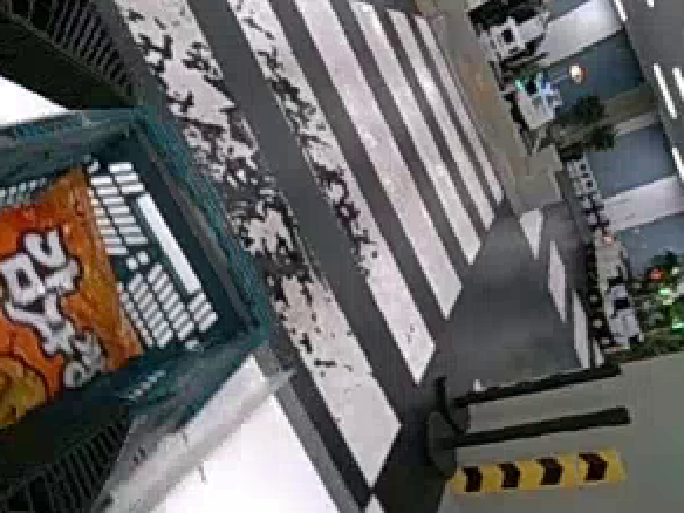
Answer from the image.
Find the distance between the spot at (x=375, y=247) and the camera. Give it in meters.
I'd say 2.751 m.
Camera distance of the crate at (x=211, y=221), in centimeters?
It's about 38.9 cm away.
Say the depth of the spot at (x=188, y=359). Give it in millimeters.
It's 405 mm away.
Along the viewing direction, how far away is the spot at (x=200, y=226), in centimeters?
It's about 38.7 cm away.
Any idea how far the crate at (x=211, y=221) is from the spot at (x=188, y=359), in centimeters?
Best guess: 11.4 cm.
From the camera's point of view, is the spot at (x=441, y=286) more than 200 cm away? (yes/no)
Yes.
